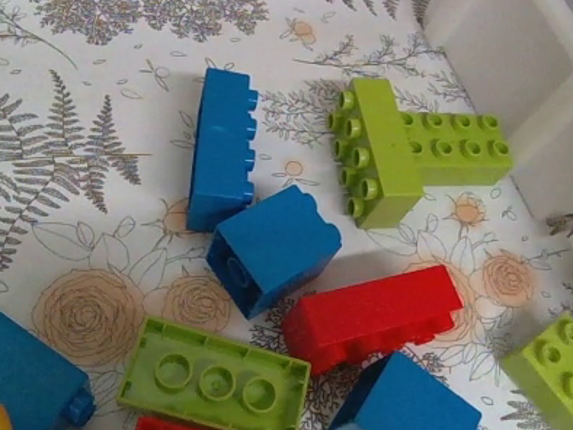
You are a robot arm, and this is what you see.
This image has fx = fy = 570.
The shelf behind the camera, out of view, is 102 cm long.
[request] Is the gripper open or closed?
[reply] The gripper can't be seen clearly enough to tell.
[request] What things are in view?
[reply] There are blue, green and red toy bricks on a patterned surface, with a plain white object at the right.
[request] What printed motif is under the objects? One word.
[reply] Flowers
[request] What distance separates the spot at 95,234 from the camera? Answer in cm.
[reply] 22.8
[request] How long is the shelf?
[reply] The shelf is 102 cm long.
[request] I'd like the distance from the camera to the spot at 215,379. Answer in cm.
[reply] 20.5
